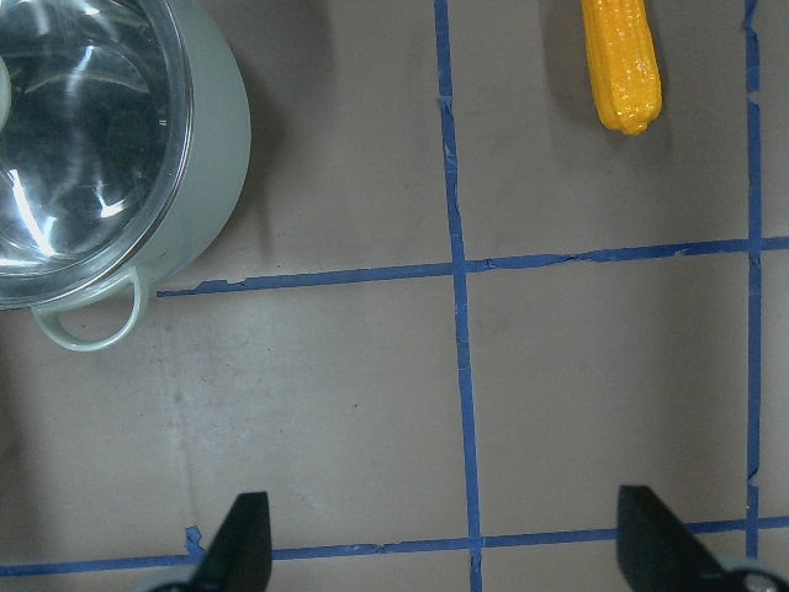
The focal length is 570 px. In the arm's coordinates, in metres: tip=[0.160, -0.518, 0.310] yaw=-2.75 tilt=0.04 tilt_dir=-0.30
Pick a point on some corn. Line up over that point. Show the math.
Corn: at (620, 49)
Going straight down, the gripper lands at: (425, 342)
Gap right in the image ≈ 0.140 m
Gap up in the image ≈ 0.214 m
Image right, in the arm's axes = (cos(yaw), sin(yaw)) = (cos(-2.75), sin(-2.75)) = (-0.924, -0.382)
Image up, in the arm's axes = (-sin(yaw), cos(yaw)) = (0.382, -0.924)
Move = gap right · image right + gap up · image up = 0.140 · (-0.924, -0.382) + 0.214 · (0.382, -0.924) = (-0.048, -0.251) m
Goal = tip + move = (0.160, -0.518) + (-0.048, -0.251) = (0.112, -0.769) m
Length of the move = √((-0.048)² + (-0.251)²) = 0.256 m
Lined up already (within 0.02 m)? 0.256 ≥ 0.02, so no
